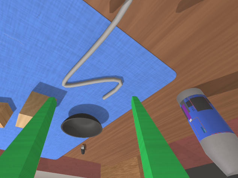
Does the bottle lie left or right of the jaws?
Options: left | right
Answer: right
What lateral offset separates the plug from the gripper's fingertips?
Options: 0.058 m to the left | 0.058 m to the right
Answer: 0.058 m to the left
How long is a straight line from the fingertips to the block near (30,108)?
Options: 0.152 m | 0.294 m
Answer: 0.152 m
Determine if the bowl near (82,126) is positioned left of the end effector.
Options: Yes | No
Answer: Yes
